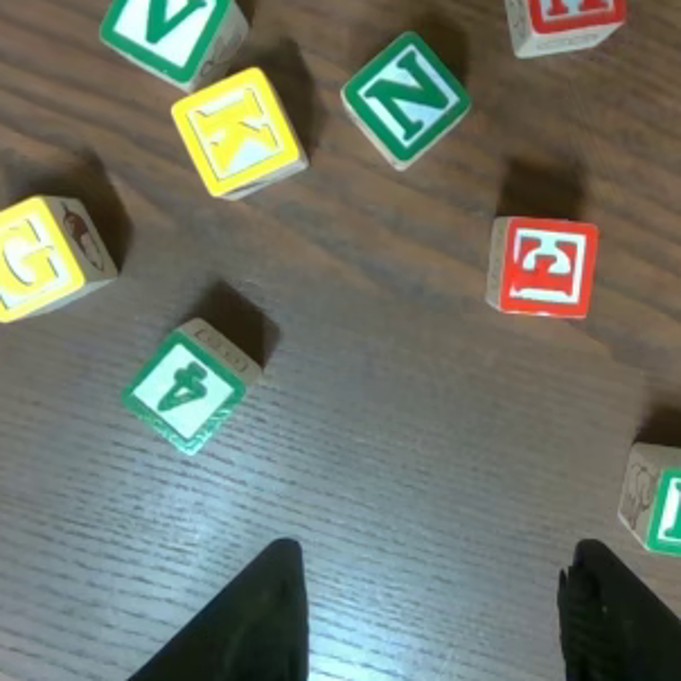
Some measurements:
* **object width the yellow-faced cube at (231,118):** 31 mm
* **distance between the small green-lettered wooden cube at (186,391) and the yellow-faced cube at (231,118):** 85 mm
